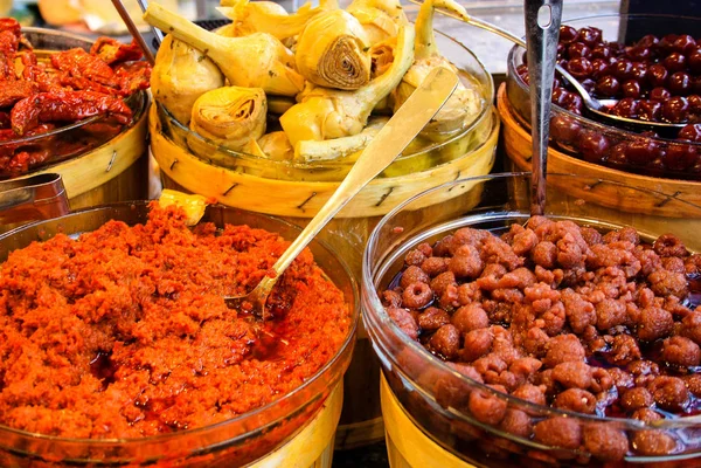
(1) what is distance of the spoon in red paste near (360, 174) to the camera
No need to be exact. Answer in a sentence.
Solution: The camera sees the spoon in red paste near (360, 174) at a depth of 0.68m.
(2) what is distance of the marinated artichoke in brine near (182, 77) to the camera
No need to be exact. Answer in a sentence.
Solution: The camera sees the marinated artichoke in brine near (182, 77) at a depth of 0.74m.
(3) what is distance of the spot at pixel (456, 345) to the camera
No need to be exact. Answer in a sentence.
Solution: The camera sees the spot at pixel (456, 345) at a depth of 0.60m.
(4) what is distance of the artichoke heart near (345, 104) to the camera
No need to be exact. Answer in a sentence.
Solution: The camera sees the artichoke heart near (345, 104) at a depth of 0.74m.
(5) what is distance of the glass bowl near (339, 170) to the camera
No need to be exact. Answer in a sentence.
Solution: The camera sees the glass bowl near (339, 170) at a depth of 0.72m.
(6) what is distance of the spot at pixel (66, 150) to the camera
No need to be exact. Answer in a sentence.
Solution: The camera sees the spot at pixel (66, 150) at a depth of 0.76m.
